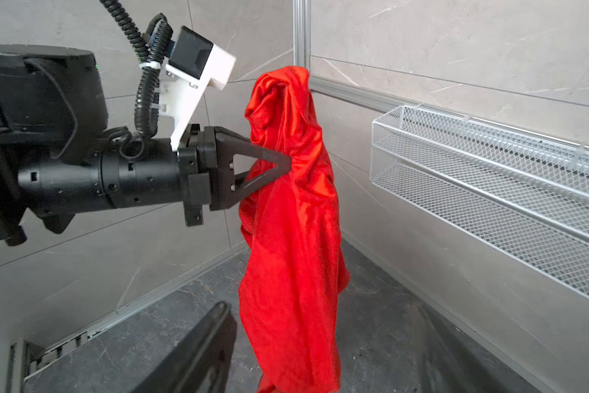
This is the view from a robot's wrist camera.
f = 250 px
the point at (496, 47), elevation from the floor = 532 mm
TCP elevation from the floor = 474 mm
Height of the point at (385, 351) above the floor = 0 mm
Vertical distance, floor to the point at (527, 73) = 503 mm
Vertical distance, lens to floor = 563 mm
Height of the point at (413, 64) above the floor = 491 mm
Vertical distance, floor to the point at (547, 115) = 451 mm
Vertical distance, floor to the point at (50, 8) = 567 mm
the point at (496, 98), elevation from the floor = 460 mm
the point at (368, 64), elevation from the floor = 477 mm
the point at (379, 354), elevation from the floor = 0 mm
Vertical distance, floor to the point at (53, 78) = 527 mm
